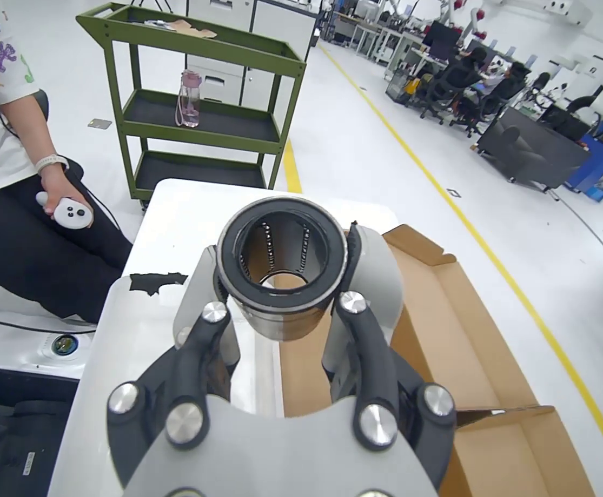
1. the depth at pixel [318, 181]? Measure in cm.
178.3
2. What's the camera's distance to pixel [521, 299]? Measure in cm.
154.1
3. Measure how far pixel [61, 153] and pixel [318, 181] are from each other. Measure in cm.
149.1
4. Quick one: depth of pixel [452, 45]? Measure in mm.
2808
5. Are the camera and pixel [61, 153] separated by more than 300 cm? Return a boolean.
false
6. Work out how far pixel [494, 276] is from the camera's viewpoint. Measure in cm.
160.8
